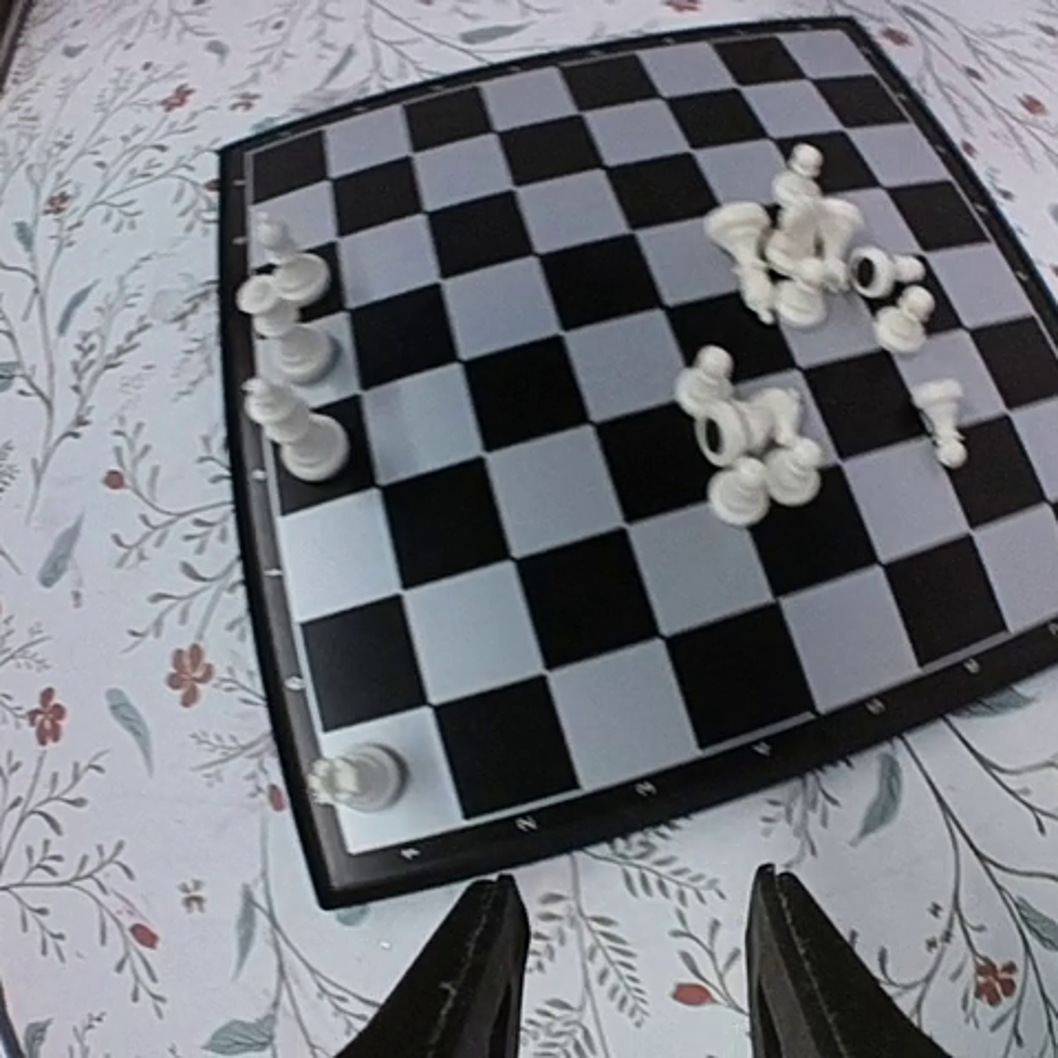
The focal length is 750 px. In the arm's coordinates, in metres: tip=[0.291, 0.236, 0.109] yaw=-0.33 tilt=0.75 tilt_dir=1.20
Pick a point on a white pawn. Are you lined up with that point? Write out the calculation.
White pawn: pixel (737, 490)
Going straight down, the gripper lands at: (617, 839)
Offset right in the picture ≈ 0.033 m
Offset up in the picture ≈ 0.089 m
Picture right, in the arm's axes = (cos(yaw), sin(yaw)) = (cos(-0.33), sin(-0.33)) = (0.946, -0.324)
Picture up, in the arm's axes = (-sin(yaw), cos(yaw)) = (0.324, 0.946)
Move = offset right × picture right + offset up × picture up = 0.033 × (0.946, -0.324) + 0.089 × (0.324, 0.946) = (0.060, 0.074) m
Goal = tip + move = (0.291, 0.236) + (0.060, 0.074) = (0.351, 0.310) m
Distance to move = √(0.060² + 0.074²) = 0.095 m
Lined up (within 0.02 m)? 0.095 ≥ 0.02, so no
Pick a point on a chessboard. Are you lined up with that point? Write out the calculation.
Chessboard: pixel (512, 600)
Going straight down, the gripper lands at: (617, 839)
Offset right in the picture ≈ -0.026 m
Offset up in the picture ≈ 0.062 m
Picture right, in the arm's axes = (cos(yaw), sin(yaw)) = (cos(-0.33), sin(-0.33)) = (0.946, -0.324)
Picture up, in the arm's axes = (-sin(yaw), cos(yaw)) = (0.324, 0.946)
Move = offset right × picture right + offset up × picture up = -0.026 × (0.946, -0.324) + 0.062 × (0.324, 0.946) = (-0.005, 0.067) m
Goal = tip + move = (0.291, 0.236) + (-0.005, 0.067) = (0.286, 0.303) m
Distance to move = √((-0.005)² + 0.067²) = 0.067 m
Lined up (within 0.02 m)? 0.067 ≥ 0.02, so no
